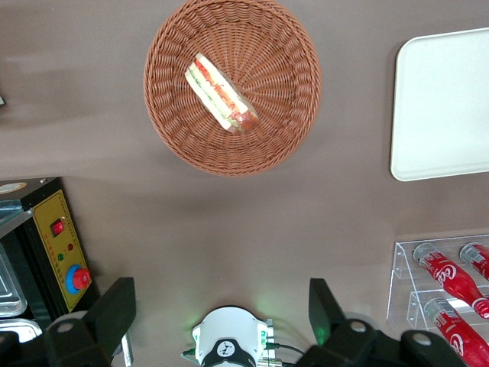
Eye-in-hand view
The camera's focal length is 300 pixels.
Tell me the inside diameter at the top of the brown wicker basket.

approximately 27.4 cm

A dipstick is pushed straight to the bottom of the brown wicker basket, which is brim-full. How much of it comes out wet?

approximately 4.7 cm

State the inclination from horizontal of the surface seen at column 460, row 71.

approximately 0 deg

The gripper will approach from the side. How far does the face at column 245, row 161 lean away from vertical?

approximately 37 deg

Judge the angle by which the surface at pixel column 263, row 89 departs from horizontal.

approximately 1 deg

